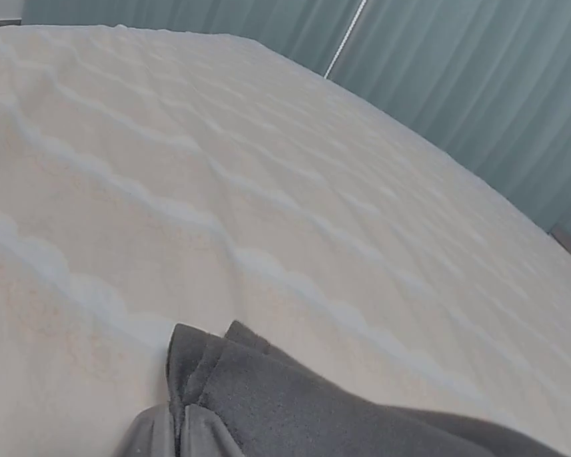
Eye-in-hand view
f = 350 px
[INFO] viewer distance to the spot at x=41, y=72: 23.0 cm.
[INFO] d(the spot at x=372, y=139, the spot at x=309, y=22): 94.3 cm.
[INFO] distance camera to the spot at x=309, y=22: 130.0 cm.
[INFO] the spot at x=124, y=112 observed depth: 25.0 cm.
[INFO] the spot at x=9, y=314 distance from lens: 8.9 cm.
